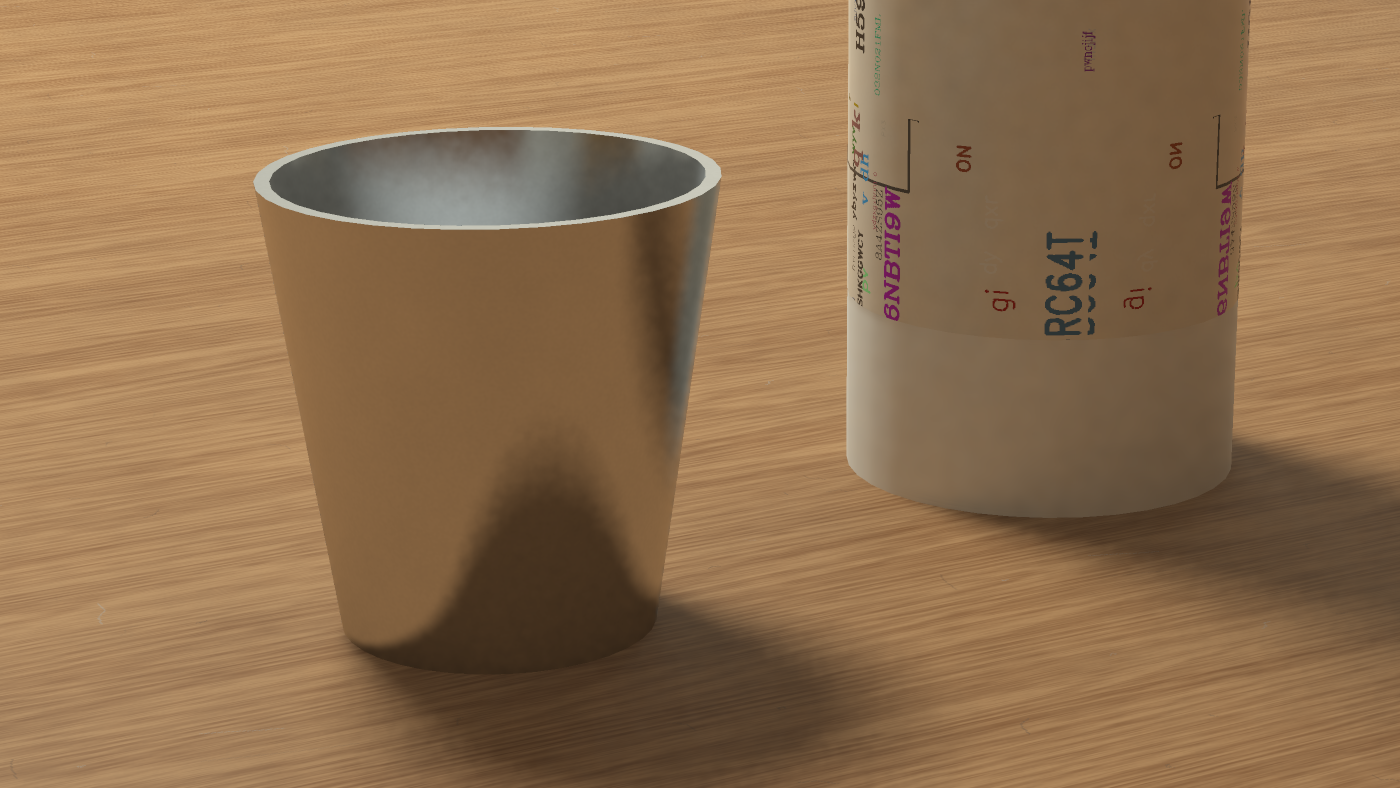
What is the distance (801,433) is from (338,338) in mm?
191

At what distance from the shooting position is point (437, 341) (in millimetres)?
593

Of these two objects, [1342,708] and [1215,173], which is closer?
[1342,708]

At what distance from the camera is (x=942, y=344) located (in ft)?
2.31

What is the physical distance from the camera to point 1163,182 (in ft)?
2.27

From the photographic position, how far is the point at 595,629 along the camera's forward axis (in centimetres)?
62.5

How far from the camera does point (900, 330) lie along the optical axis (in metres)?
0.71

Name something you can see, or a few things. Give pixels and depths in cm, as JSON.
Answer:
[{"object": "cup", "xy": [492, 380], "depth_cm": 59.6}]

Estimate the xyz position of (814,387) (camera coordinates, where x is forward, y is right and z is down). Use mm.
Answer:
(806, 28, -2)

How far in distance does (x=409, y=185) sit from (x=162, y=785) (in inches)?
5.82

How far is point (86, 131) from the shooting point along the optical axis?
1107 millimetres

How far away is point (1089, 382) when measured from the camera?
700 millimetres

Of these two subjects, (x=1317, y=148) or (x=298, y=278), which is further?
(x=1317, y=148)

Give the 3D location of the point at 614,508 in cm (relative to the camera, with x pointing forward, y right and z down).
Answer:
(61.7, -1.6, 2.2)

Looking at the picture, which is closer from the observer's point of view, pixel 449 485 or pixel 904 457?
pixel 449 485

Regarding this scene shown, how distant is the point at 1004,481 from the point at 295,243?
0.598 ft

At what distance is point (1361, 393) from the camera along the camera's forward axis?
2.617ft

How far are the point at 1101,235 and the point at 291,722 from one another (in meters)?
0.21
